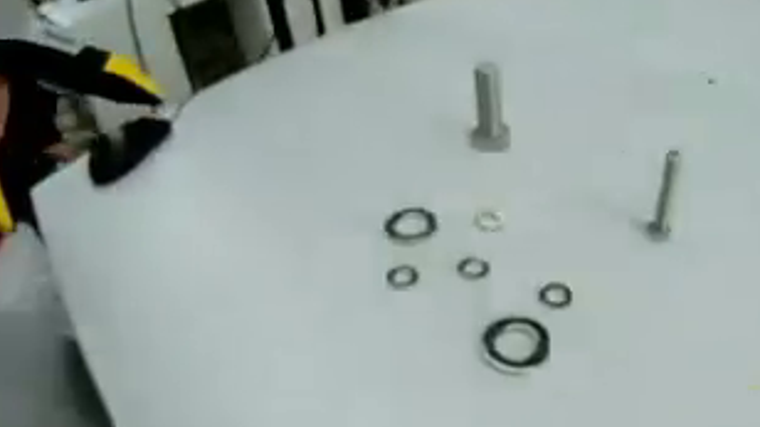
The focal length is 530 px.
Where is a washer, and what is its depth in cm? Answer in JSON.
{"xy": [514, 366], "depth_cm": 23.3}
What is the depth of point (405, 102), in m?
0.43
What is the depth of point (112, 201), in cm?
40.3
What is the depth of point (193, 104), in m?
0.51
